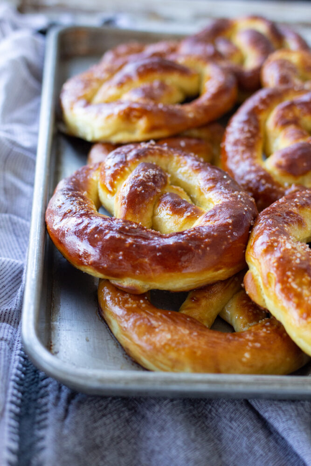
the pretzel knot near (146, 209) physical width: 123 mm
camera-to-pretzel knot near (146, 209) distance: 425 mm
